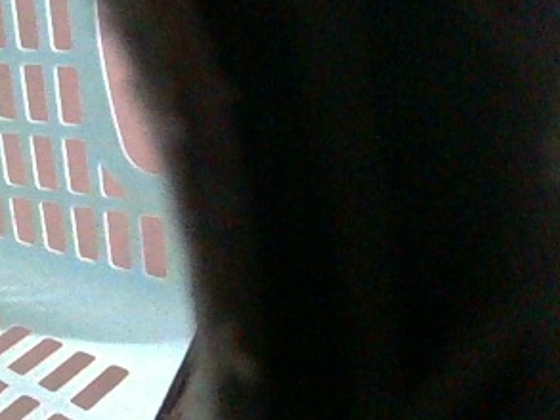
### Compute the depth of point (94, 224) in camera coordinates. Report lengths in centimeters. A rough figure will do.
29

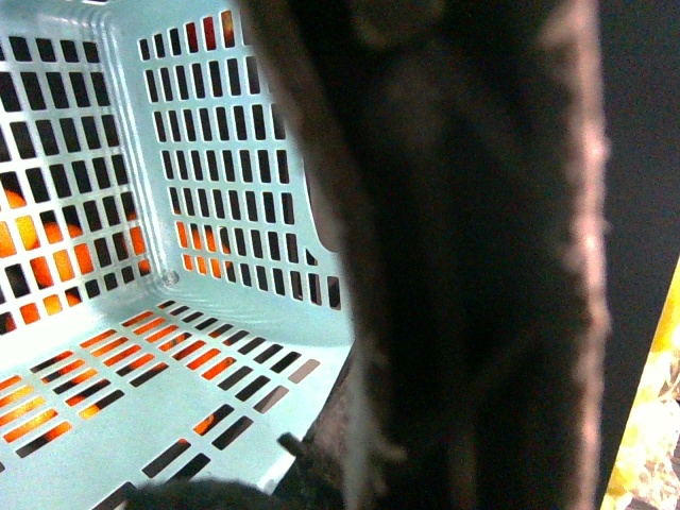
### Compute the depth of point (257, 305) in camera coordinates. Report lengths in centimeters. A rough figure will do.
32

